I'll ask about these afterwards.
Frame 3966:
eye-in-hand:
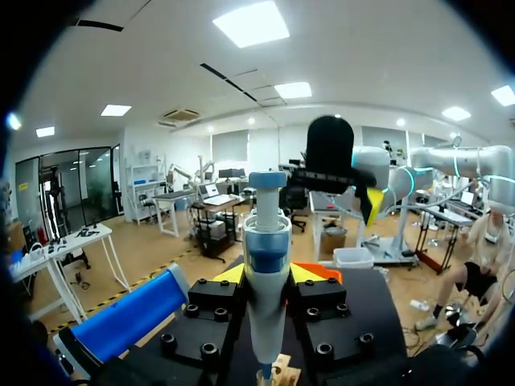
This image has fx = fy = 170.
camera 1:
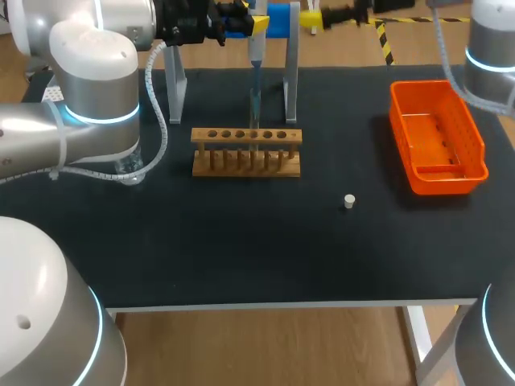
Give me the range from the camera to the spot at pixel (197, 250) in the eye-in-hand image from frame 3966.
2.37 m
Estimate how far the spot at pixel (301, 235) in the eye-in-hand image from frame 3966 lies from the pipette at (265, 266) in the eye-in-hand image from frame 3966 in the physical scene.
2.93 m
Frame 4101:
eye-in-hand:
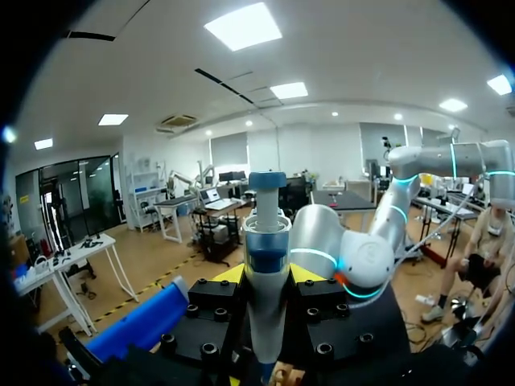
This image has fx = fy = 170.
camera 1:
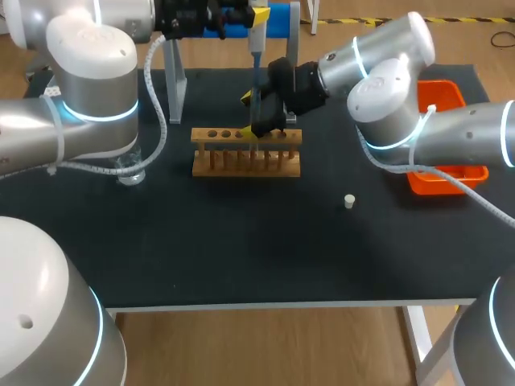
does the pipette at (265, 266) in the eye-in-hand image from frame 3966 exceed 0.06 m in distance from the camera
yes
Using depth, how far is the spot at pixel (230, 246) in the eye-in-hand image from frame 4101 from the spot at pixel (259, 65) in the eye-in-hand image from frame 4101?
2.76 m
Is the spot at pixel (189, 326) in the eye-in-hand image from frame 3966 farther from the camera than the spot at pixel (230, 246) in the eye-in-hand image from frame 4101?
no
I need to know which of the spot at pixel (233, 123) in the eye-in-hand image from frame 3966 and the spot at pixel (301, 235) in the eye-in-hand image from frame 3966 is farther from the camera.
the spot at pixel (233, 123) in the eye-in-hand image from frame 3966
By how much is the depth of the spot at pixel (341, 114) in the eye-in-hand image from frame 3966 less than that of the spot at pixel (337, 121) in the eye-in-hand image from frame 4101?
0.96 m
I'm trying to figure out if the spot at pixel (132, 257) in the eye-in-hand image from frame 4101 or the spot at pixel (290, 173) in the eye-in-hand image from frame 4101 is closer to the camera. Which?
the spot at pixel (132, 257) in the eye-in-hand image from frame 4101
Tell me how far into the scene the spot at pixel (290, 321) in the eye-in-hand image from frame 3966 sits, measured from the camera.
0.41 m
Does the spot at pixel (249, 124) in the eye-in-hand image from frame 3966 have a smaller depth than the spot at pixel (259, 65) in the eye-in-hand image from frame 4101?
no
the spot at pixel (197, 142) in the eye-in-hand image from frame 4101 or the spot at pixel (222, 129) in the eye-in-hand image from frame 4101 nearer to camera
the spot at pixel (222, 129) in the eye-in-hand image from frame 4101
